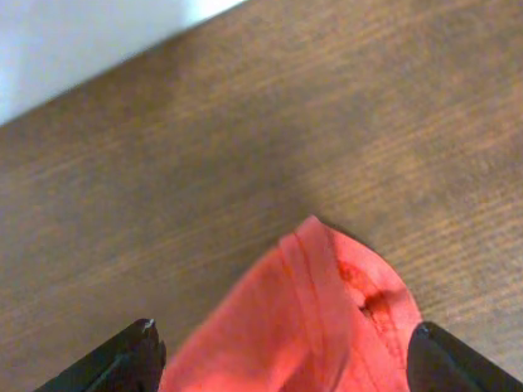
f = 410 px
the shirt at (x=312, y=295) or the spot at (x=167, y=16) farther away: spot at (x=167, y=16)
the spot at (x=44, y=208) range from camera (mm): 190
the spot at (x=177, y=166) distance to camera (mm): 172
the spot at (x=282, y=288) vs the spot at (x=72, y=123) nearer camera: spot at (x=282, y=288)
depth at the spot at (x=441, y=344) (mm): 77
